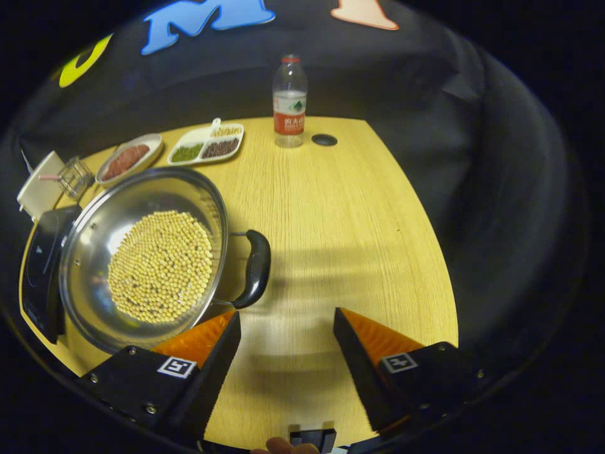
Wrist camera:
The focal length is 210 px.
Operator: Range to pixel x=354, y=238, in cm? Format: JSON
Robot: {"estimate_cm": 26.5}
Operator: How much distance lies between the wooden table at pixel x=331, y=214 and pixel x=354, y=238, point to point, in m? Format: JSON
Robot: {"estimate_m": 0.051}
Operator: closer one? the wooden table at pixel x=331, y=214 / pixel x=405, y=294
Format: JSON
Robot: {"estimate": "pixel x=405, y=294"}
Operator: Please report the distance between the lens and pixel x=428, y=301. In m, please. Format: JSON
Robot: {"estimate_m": 0.212}
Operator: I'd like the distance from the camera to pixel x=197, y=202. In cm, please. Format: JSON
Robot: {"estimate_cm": 24.2}
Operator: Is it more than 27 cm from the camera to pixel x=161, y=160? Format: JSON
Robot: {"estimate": true}
